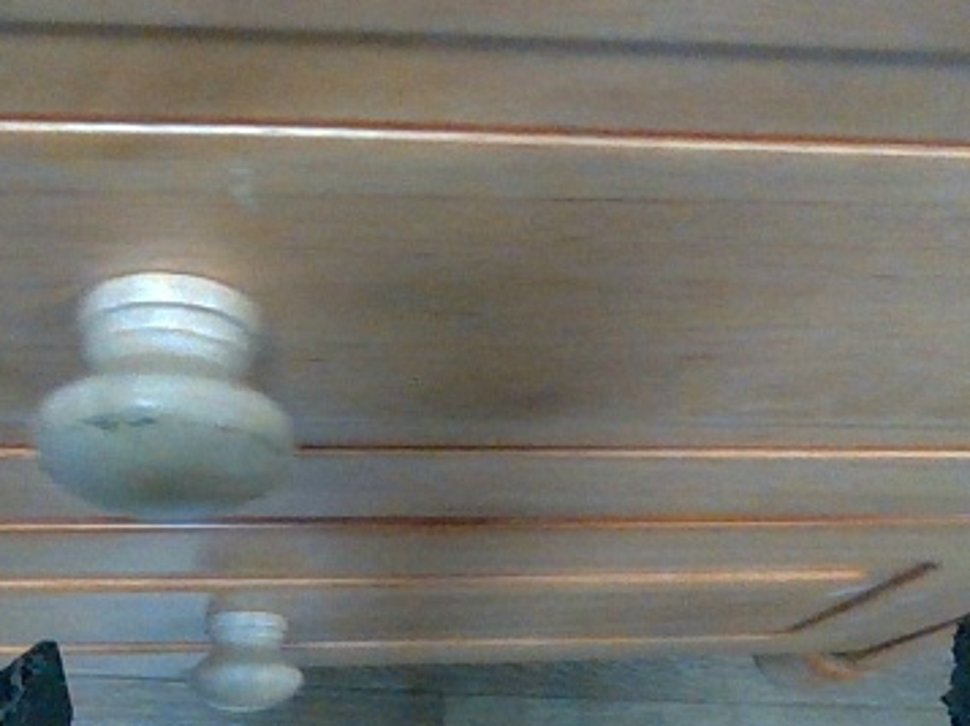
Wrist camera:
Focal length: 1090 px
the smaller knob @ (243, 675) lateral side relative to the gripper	left
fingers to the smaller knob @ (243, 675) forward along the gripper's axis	10 cm
